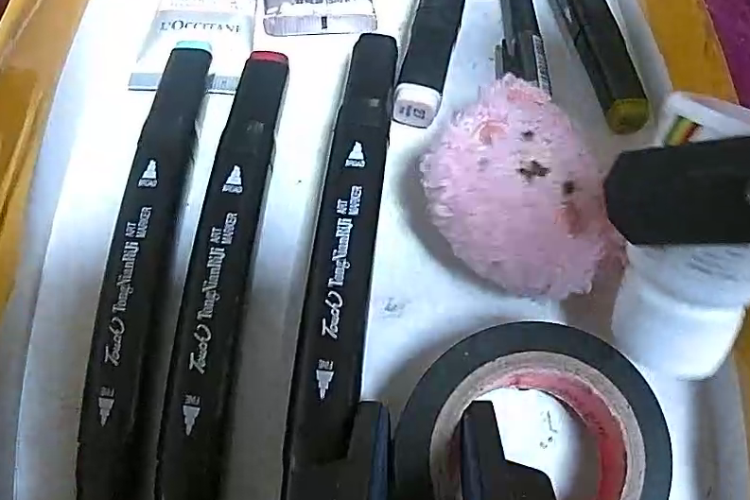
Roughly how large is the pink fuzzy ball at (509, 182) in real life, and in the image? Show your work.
Real size ≈ 5.1 cm
Edge pixels: (462, 111), (582, 291)
Apparent size = √((582 - 462)² + (291 - 111)²) = 216 px
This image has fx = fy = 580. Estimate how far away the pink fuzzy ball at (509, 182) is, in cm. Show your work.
Distance = focal length × real size / apparent size = 580 × 5.1 / 216 = 13.7 cm
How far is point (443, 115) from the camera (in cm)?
16.5
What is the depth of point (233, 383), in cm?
11.9
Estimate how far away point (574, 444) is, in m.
0.130
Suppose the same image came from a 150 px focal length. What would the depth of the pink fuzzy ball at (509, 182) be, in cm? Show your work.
Distance = focal length × real size / apparent size = 150 × 5.1 / 216 = 3.5 cm
